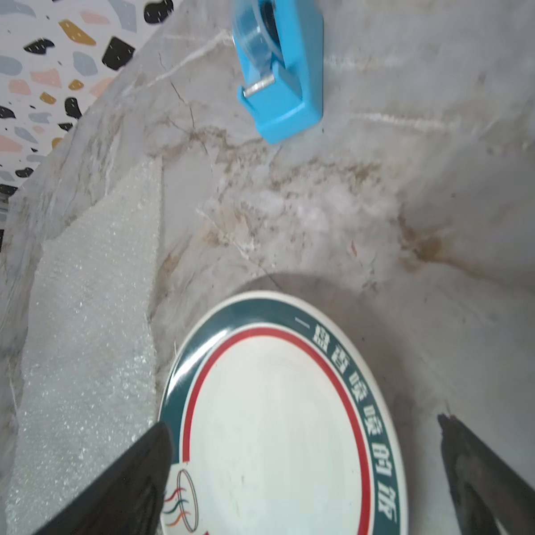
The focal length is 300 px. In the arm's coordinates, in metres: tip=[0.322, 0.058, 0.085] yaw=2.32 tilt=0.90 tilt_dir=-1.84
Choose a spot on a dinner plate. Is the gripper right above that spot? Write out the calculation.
Dinner plate: at (285, 458)
Spot straight below the gripper: (375, 411)
Error right in the image ≈ -0.064 m
Error up in the image ≈ -0.032 m
Image right, in the arm's axes = (cos(yaw), sin(yaw)) = (cos(2.32), sin(2.32)) = (-0.681, 0.732)
Image up, in the arm's axes = (-sin(yaw), cos(yaw)) = (-0.732, -0.681)
Move = error right × image right + error up × image up = -0.064 × (-0.681, 0.732) + (-0.032) × (-0.732, -0.681) = (0.067, -0.025) m
Goal = tip + move = (0.322, 0.058) + (0.067, -0.025) = (0.389, 0.033) m
Length of the move = √(0.067² + (-0.025)²) = 0.072 m
Lined up (within 0.02 m)? 0.072 ≥ 0.02, so no
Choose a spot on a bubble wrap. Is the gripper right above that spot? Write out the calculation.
Bubble wrap: at (89, 353)
Spot straight below the gripper: (375, 411)
Error right in the image ≈ -0.340 m
Error up in the image ≈ 0.022 m
Image right, in the arm's axes = (cos(yaw), sin(yaw)) = (cos(2.32), sin(2.32)) = (-0.681, 0.732)
Image up, in the arm's axes = (-sin(yaw), cos(yaw)) = (-0.732, -0.681)
Move = error right × image right + error up × image up = -0.340 × (-0.681, 0.732) + 0.022 × (-0.732, -0.681) = (0.215, -0.264) m
Goal = tip + move = (0.322, 0.058) + (0.215, -0.264) = (0.537, -0.206) m
Length of the move = √(0.215² + (-0.264)²) = 0.340 m
Lined up (within 0.02 m)? 0.340 ≥ 0.02, so no
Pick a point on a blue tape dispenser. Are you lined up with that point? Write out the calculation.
Blue tape dispenser: at (276, 26)
Spot straight below the gripper: (375, 411)
Error right in the image ≈ -0.046 m
Error up in the image ≈ 0.221 m
Image right, in the arm's axes = (cos(yaw), sin(yaw)) = (cos(2.32), sin(2.32)) = (-0.681, 0.732)
Image up, in the arm's axes = (-sin(yaw), cos(yaw)) = (-0.732, -0.681)
Move = error right × image right + error up × image up = -0.046 × (-0.681, 0.732) + 0.221 × (-0.732, -0.681) = (-0.130, -0.184) m
Goal = tip + move = (0.322, 0.058) + (-0.130, -0.184) = (0.192, -0.126) m
Length of the move = √((-0.130)² + (-0.184)²) = 0.225 m
Lined up (within 0.02 m)? 0.225 ≥ 0.02, so no
